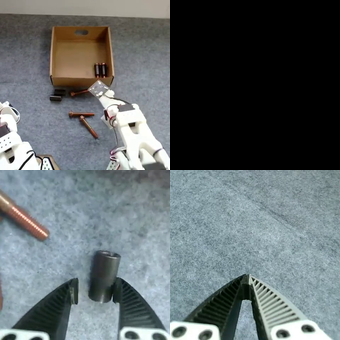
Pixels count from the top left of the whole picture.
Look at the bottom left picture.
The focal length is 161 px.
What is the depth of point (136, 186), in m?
0.109
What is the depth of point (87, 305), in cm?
12.5
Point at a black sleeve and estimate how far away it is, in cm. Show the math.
Pixel: (104, 274)
Opposite edges: (97, 301), (108, 251)
Size in pixels = sqrt((108 - 97)**2 + (301 - 251)**2) = 51 px
Actual size ~ 3.6 cm
Depth = focal length * actual size / size in pixels = 161 * 3.6 / 51 = 11.4 cm
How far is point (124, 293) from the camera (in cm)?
10.4
